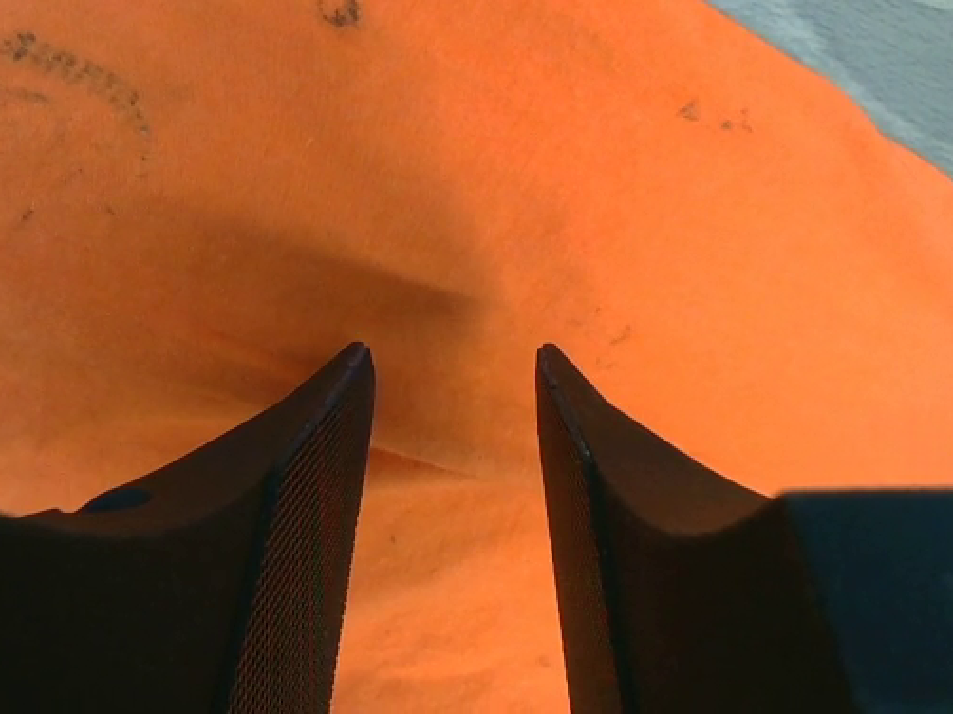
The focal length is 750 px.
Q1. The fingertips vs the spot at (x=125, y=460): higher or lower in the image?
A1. higher

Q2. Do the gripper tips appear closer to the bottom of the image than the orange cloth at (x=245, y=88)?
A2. yes

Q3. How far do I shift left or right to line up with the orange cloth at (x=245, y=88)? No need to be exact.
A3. 4 centimetres to the left

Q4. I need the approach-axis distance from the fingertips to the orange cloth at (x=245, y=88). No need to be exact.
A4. 3 centimetres

